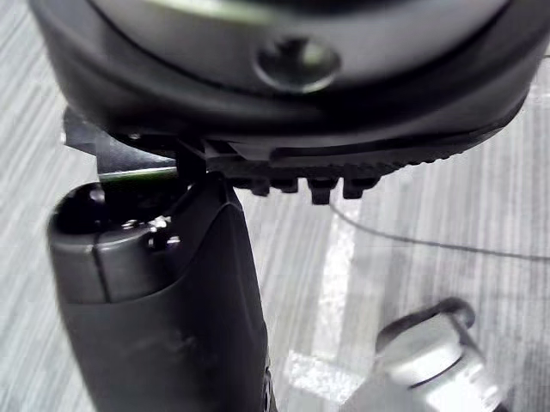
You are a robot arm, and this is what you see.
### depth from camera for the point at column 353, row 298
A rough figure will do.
Its depth is about 56 cm.

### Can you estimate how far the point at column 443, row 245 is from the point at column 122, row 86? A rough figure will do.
approx 64 cm

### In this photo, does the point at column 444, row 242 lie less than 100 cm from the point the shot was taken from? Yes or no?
Yes.

